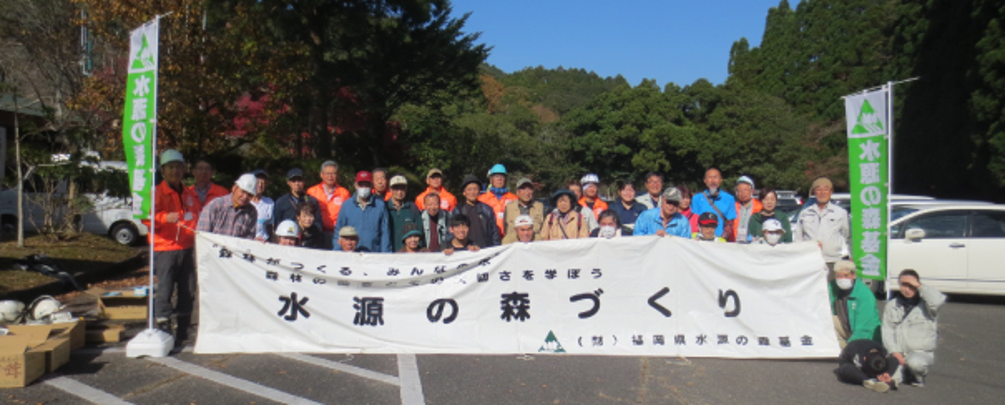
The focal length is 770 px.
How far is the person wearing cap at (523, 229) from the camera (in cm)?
708.2
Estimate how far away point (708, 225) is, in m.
7.133
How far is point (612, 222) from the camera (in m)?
7.324
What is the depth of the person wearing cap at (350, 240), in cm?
698.0
